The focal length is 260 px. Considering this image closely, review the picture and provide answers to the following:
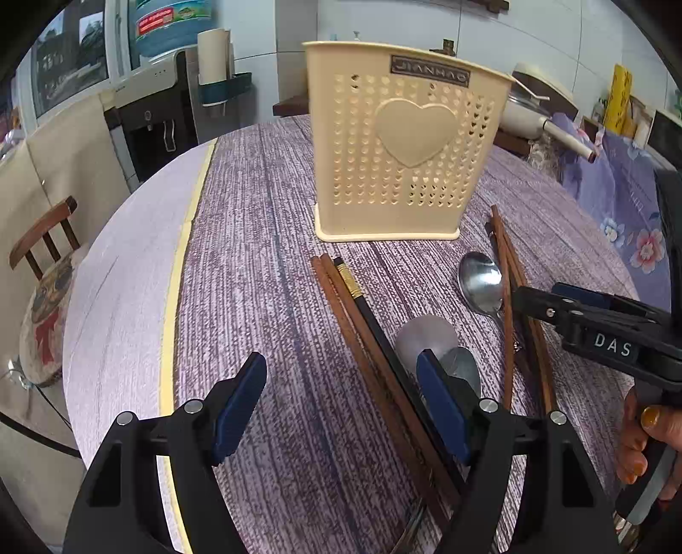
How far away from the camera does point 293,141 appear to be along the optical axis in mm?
378

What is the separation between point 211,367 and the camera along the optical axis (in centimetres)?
14.1

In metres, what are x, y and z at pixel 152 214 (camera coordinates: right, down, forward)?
(-0.231, -0.088, 0.249)

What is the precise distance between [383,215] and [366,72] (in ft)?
0.370

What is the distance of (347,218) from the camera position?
0.202 meters

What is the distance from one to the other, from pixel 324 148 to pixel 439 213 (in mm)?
109

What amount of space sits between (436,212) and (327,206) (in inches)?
3.53

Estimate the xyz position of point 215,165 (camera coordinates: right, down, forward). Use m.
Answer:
(-0.187, -0.180, 0.327)

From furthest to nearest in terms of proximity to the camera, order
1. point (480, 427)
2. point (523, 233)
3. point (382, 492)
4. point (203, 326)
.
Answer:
point (523, 233)
point (203, 326)
point (382, 492)
point (480, 427)

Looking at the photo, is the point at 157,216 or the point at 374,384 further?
the point at 157,216

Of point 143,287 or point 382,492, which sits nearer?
point 382,492

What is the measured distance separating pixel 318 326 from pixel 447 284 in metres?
0.103

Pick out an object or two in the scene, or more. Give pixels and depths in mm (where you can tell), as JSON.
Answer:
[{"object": "black gold-banded chopstick", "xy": [354, 286], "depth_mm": 178}, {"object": "counter", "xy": [256, 239], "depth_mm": 217}, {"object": "water dispenser", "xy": [158, 111]}, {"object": "wooden chair", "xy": [47, 239]}]

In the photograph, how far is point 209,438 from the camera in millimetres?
59

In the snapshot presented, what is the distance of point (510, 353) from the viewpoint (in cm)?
14.3

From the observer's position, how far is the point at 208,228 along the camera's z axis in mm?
228

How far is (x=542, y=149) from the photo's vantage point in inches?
21.37

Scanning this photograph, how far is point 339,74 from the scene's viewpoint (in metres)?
0.112
